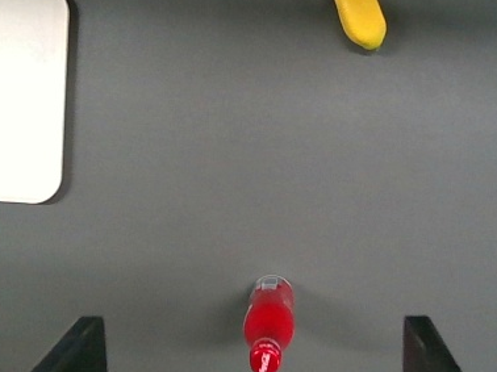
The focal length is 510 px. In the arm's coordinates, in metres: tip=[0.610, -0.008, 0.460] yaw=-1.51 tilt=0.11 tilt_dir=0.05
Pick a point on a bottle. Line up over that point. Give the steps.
Bottle: at (270, 322)
Where the gripper would land: (275, 188)
Error right in the image ≈ -0.006 m
Error up in the image ≈ -0.121 m
Image right, in the arm's axes = (cos(yaw), sin(yaw)) = (cos(-1.51), sin(-1.51)) = (0.061, -0.998)
Image up, in the arm's axes = (-sin(yaw), cos(yaw)) = (0.998, 0.061)
Move = error right · image right + error up · image up = -0.006 · (0.061, -0.998) + (-0.121) · (0.998, 0.061) = (-0.121, -0.001) m
Target = tip + move = (0.610, -0.008) + (-0.121, -0.001) = (0.489, -0.009) m
Distance to move = √((-0.121)² + (-0.001)²) = 0.121 m
Lined up already (within 0.02 m)? 0.121 ≥ 0.02, so no
